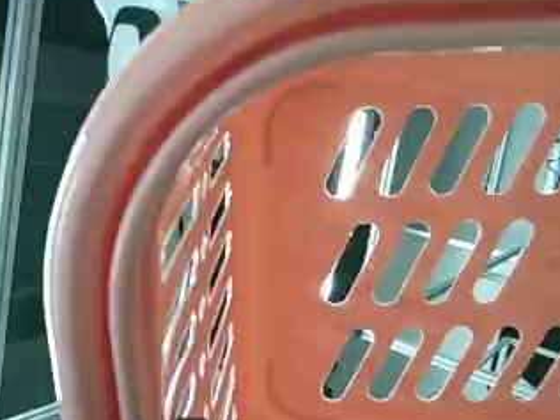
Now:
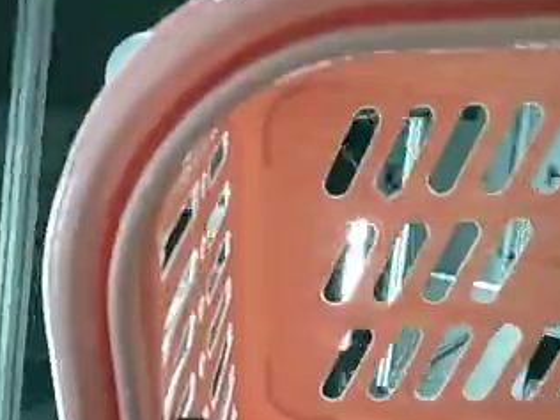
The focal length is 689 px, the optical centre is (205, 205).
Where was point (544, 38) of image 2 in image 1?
on the gripper
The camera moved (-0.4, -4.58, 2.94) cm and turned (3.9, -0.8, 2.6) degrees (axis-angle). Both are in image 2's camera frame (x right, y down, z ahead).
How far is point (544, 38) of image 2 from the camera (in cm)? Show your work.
Same point in image 1: it moves with the camera, so can't triangulate
Estimated depth ≈ 8.7 cm
